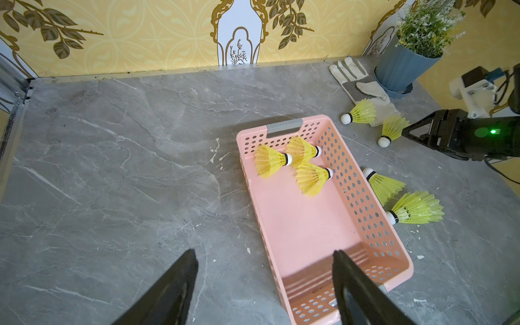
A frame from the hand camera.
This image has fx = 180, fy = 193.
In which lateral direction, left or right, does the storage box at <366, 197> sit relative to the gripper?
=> Right
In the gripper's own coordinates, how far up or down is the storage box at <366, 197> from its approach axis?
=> Down: 125 mm
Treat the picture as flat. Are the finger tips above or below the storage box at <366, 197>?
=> Below
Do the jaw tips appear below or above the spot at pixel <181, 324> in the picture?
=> Above
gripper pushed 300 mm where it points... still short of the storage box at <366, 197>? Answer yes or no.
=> No
